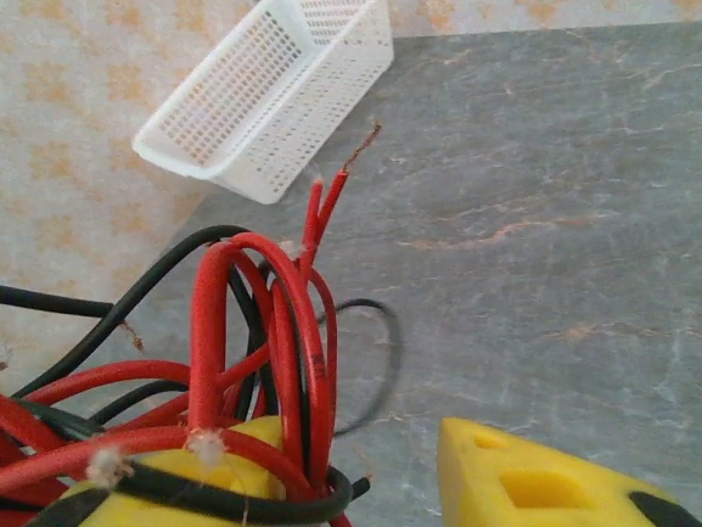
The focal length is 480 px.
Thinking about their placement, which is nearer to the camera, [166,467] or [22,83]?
[166,467]

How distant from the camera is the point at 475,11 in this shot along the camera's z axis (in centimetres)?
57.3

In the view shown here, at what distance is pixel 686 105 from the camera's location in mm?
392

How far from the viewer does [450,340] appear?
382mm

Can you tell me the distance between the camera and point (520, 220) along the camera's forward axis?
41.1cm

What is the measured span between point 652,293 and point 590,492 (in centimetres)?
31.8

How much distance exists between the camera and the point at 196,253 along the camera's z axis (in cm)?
62.7

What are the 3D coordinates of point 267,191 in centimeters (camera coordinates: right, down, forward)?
(-10.0, -8.6, 57.1)

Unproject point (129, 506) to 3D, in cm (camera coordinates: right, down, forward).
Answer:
(-2.8, 3.1, 6.1)

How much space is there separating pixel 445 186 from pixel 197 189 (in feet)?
1.486

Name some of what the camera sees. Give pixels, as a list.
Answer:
- cables [267, 326]

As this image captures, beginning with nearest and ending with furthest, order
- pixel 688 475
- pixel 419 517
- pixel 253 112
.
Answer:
pixel 688 475
pixel 419 517
pixel 253 112

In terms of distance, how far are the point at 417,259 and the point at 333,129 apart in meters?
0.257

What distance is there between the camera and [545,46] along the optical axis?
519mm

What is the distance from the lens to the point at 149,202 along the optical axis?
72.1 centimetres

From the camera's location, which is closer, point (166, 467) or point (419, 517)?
point (166, 467)

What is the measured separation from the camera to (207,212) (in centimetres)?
66.8
